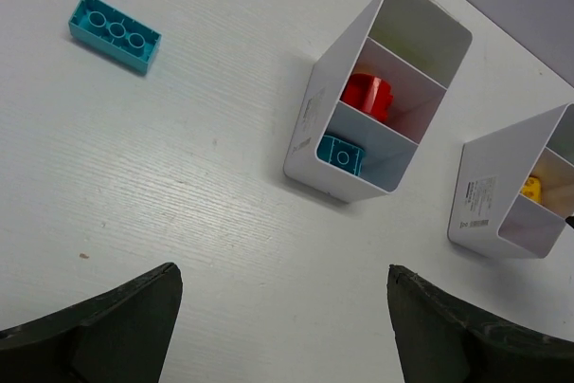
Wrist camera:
Suppose I rotate this shot 90° clockwise to make it portrait. Will the teal brick seen at (115,34) sit higher or lower in the frame than the red rounded brick seen at (367,93)?
Answer: higher
For someone standing behind the camera and facing the same way, is the red rounded brick seen at (367,93) to their left or right of the teal brick seen at (115,34)?
Answer: right
With y pointing up, when moving the mouse from the teal brick seen at (115,34) to the red rounded brick seen at (367,93), is the vertical offset positive or negative?
Answer: negative
If pixels are streamed from the bottom row upward, does the teal brick seen at (115,34) arrive before the blue brick seen at (340,155)?
Answer: no
